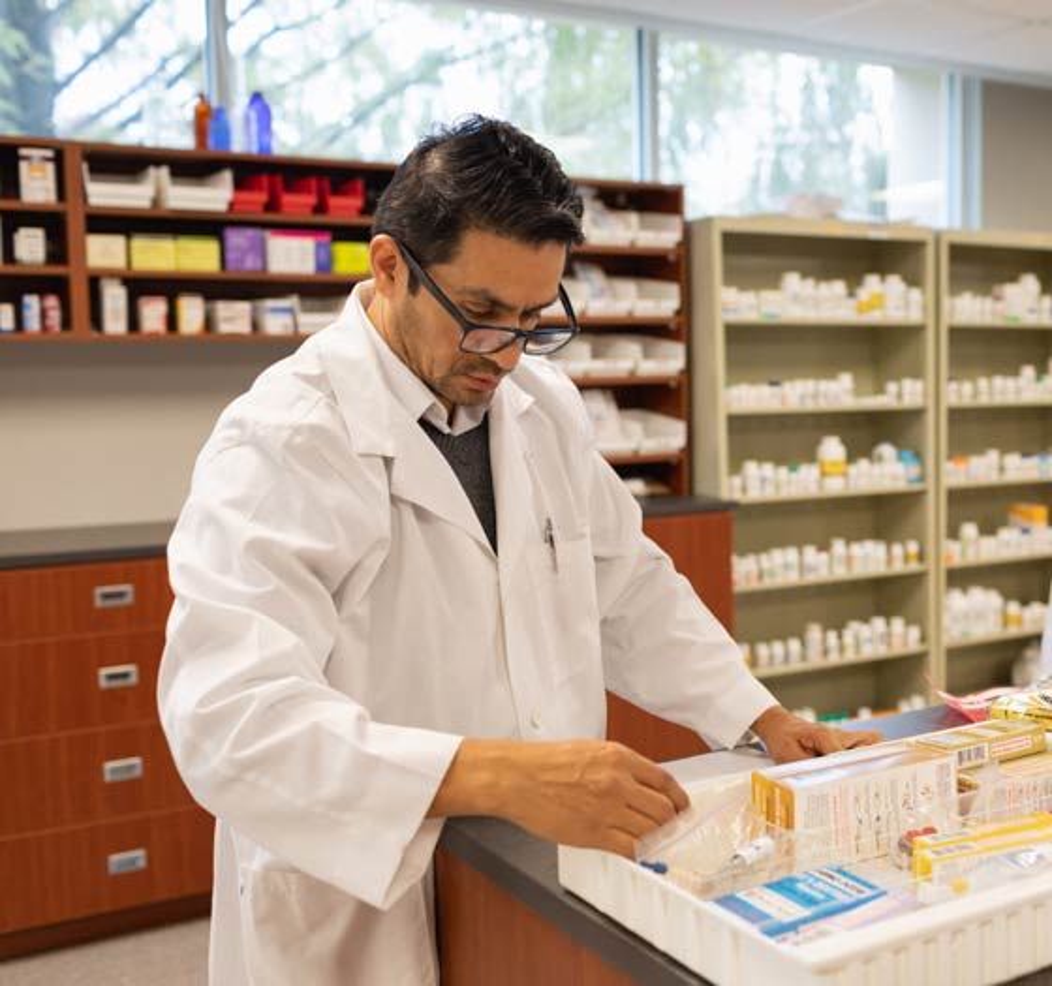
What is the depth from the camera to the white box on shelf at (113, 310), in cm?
346.3
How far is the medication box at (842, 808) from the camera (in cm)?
109.1
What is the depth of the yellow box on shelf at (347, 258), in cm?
376.2
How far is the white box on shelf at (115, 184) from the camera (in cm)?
343.9
